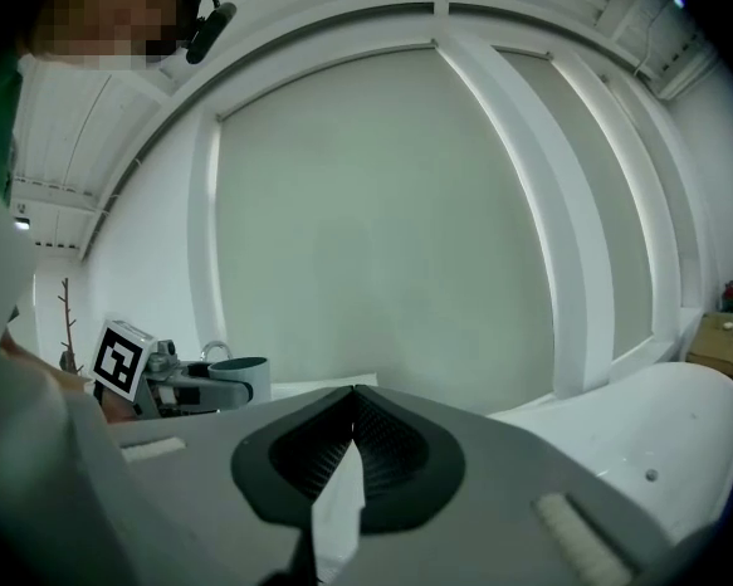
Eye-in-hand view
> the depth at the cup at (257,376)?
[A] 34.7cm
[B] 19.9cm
B
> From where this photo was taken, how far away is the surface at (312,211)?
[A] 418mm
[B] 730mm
B
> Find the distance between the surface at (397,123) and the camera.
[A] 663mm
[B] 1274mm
A
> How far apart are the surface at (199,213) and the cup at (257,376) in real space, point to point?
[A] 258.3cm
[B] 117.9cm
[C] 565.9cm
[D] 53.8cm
B
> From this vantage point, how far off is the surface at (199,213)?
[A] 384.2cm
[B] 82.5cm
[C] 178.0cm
B
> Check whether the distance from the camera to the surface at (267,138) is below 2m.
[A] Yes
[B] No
A
